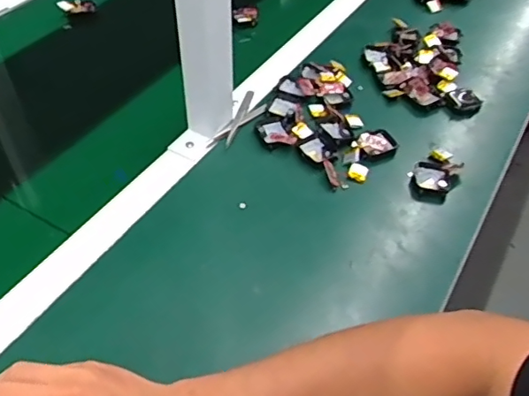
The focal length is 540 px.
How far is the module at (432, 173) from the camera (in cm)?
60.4
